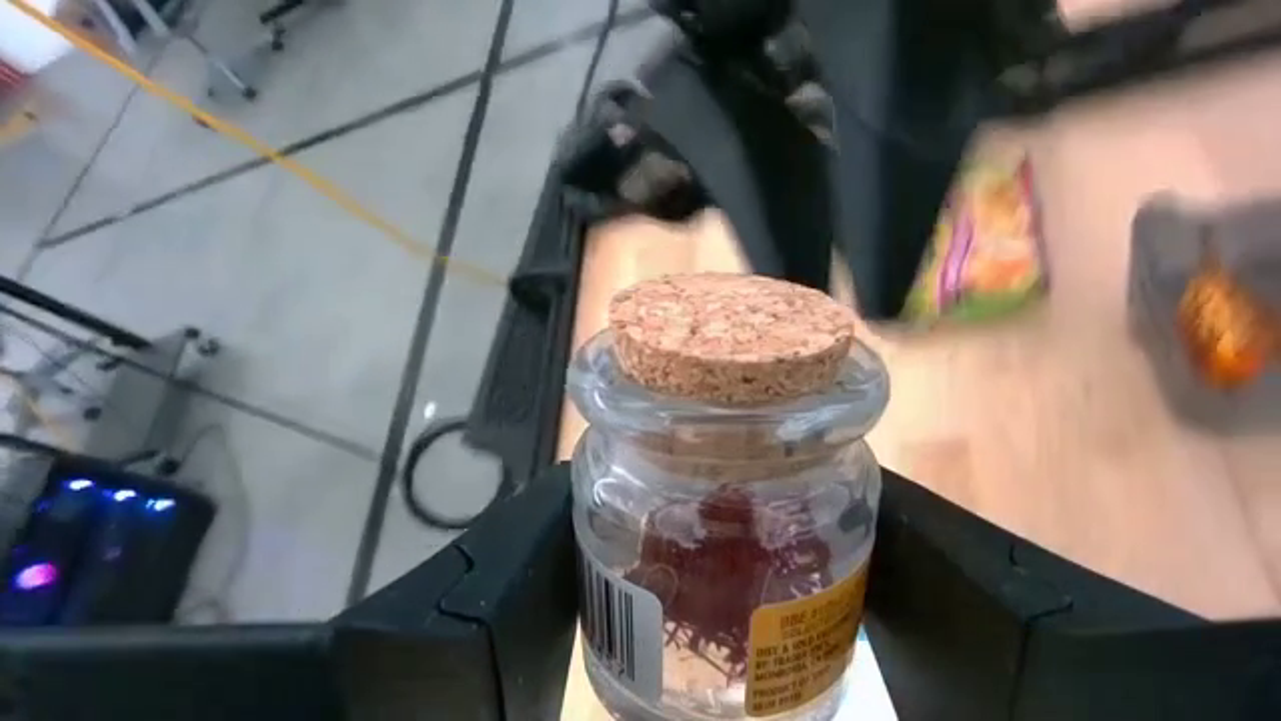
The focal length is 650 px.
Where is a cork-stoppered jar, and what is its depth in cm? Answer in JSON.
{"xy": [731, 387], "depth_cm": 6.8}
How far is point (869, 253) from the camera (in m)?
0.126
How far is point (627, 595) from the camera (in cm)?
7.7
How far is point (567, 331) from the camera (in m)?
0.661
